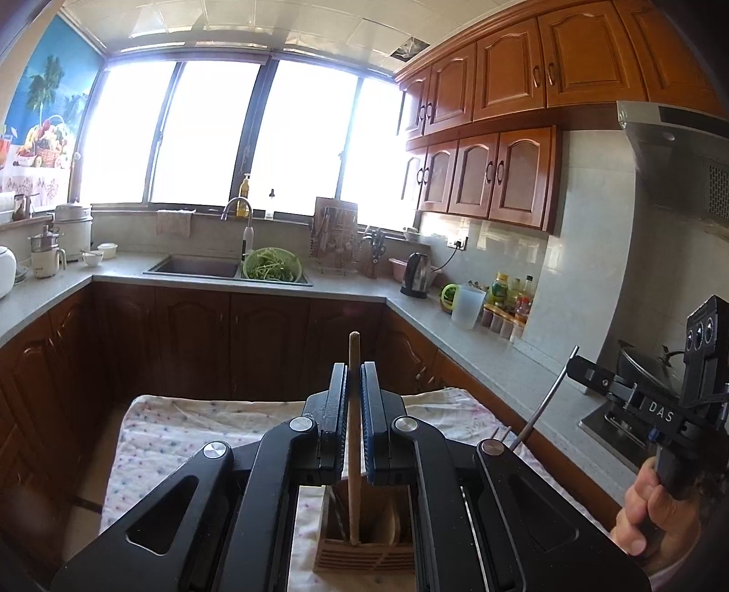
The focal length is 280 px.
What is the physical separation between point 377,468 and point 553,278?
3.427ft

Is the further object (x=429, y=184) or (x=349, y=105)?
(x=349, y=105)

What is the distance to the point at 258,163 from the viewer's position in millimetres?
1615

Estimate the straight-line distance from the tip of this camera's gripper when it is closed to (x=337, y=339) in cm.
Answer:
121.3

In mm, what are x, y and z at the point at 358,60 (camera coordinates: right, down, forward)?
(55, -1687, 1461)

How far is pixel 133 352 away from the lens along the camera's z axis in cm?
102.2

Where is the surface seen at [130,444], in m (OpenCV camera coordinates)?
(-0.375, 0.248, 0.321)

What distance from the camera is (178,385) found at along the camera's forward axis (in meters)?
1.150

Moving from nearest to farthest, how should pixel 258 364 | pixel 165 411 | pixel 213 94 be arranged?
pixel 165 411 < pixel 258 364 < pixel 213 94

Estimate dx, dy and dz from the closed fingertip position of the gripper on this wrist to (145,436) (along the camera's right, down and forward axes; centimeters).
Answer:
(-35.9, 20.6, 22.0)

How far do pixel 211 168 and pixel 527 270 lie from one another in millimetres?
1931

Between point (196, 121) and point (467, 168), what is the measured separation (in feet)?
5.604

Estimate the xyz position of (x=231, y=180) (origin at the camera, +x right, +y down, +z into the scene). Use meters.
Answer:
(-0.775, -0.773, 1.598)

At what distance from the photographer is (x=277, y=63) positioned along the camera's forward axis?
54.88 inches

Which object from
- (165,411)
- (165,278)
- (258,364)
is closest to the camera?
(165,411)

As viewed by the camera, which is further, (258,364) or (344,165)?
(344,165)

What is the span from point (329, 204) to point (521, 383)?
4.333 feet

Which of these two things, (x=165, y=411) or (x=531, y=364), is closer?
(x=165, y=411)

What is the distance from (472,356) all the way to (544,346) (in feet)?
1.026

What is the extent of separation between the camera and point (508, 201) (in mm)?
969

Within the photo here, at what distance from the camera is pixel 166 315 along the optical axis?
1037mm

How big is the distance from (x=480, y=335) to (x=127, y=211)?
6.653ft

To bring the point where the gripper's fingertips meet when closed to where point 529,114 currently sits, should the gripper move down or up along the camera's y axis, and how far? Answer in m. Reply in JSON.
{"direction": "up", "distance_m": 0.711}

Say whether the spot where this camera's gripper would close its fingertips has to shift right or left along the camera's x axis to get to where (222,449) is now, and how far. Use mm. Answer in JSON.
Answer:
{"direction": "left", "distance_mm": 36}

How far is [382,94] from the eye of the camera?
5.547 feet

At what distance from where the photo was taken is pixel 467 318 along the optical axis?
1.095m

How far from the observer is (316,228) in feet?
4.997
